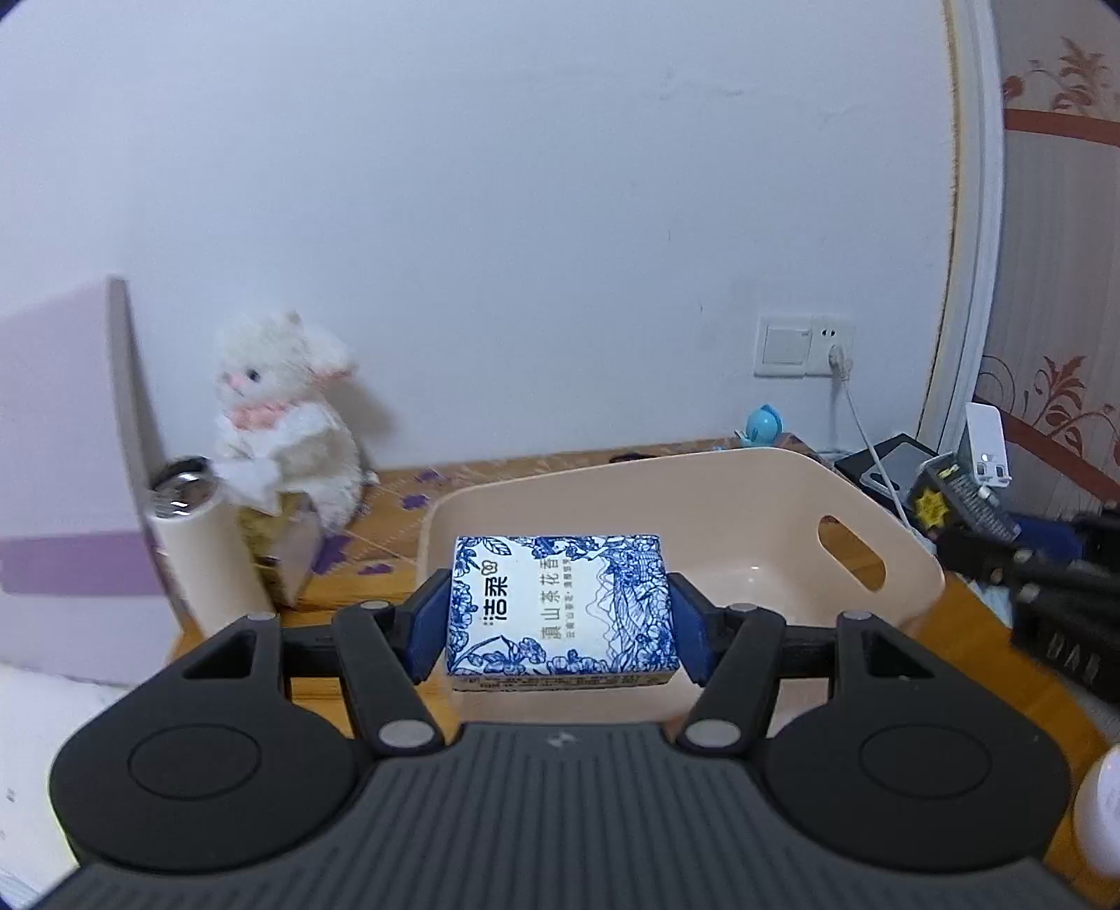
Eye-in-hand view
Operator: If the plush lamb and the blue-and-white tissue pack were lined up directly in front of the lens without changing how far each is from it, which would be at least partly hidden, the plush lamb or the blue-and-white tissue pack?
A: the blue-and-white tissue pack B: the plush lamb
Robot: B
Operator: Scanning this photo from top to bottom, which of the blue-and-white tissue pack or the plush lamb do you reach last?
A: the plush lamb B: the blue-and-white tissue pack
Robot: B
Operator: Would nudging the camera leftward bring the plush lamb closer to the middle of the view?
A: yes B: no
Robot: A
Operator: Which direction, right or left, must x grow across the image so that the blue-and-white tissue pack gets a smaller x than the plush lamb?
A: left B: right
Robot: A
Operator: If a grayscale depth render shows close things white and distant things black, which would be whiter, the blue-and-white tissue pack or the plush lamb?
A: the plush lamb B: the blue-and-white tissue pack
Robot: B
Operator: Which is safer from a crop that removes the bottom part of the photo, the plush lamb or the blue-and-white tissue pack?
A: the plush lamb B: the blue-and-white tissue pack
Robot: A
